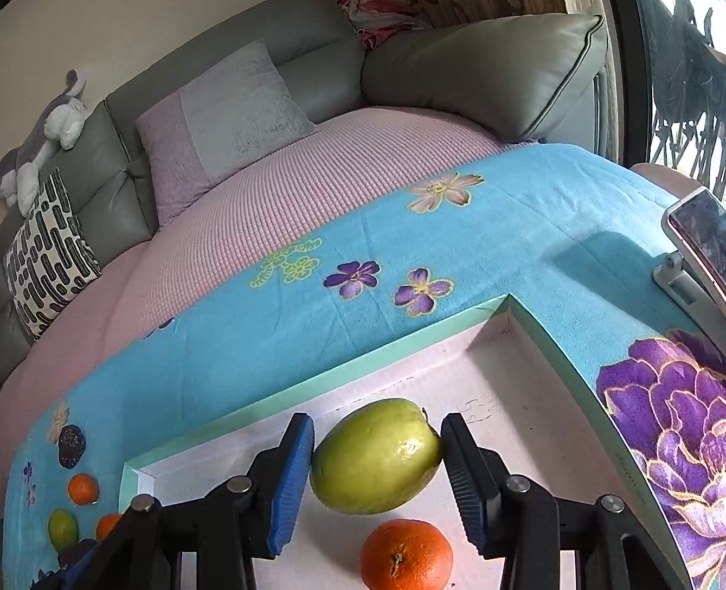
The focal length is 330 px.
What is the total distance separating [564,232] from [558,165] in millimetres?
126

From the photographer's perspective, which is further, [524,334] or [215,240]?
[215,240]

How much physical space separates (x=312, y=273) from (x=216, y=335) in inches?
4.20

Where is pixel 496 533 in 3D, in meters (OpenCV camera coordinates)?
(0.030, 0.052, 0.056)

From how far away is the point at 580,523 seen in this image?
0.173 feet

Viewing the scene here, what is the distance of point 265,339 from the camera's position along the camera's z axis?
0.256 m

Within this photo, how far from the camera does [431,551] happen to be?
95 millimetres

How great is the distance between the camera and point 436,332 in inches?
6.79

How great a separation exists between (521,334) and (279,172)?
475 mm

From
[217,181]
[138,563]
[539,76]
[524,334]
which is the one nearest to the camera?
[138,563]

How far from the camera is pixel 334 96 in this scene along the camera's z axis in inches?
30.18

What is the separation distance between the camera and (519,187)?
0.283m

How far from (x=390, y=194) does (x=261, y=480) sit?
1.061 ft

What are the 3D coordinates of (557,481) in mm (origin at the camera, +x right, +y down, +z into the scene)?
(91, 83, 116)

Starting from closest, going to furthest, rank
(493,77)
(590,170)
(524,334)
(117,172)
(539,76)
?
(524,334) < (590,170) < (539,76) < (493,77) < (117,172)

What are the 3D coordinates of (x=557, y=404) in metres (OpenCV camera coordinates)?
(0.099, 0.053, 0.141)

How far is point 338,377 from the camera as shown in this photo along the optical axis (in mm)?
176

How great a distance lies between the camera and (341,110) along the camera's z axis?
2.593 ft

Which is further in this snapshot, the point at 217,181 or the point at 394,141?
the point at 217,181

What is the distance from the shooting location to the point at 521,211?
0.845 ft

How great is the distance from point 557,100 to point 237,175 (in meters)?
0.590

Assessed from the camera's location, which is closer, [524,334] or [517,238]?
[524,334]

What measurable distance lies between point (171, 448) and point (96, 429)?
205 mm
